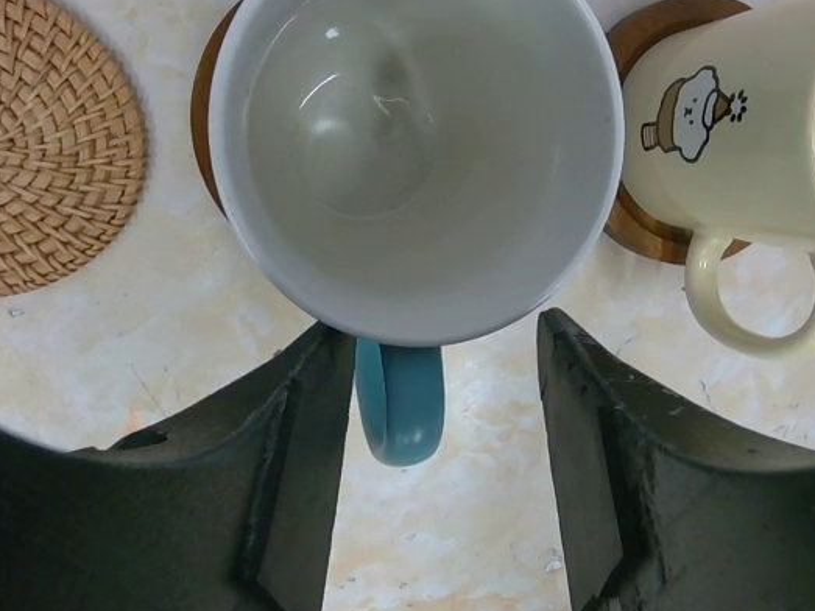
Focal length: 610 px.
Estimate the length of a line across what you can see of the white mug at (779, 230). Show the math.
Real size ≈ 10.6 cm
Endpoints: (779, 5), (779, 357)
Apparent size = 357 - 5 = 352 px
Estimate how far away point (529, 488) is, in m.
0.26
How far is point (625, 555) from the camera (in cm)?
7.5
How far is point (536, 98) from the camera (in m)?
0.14
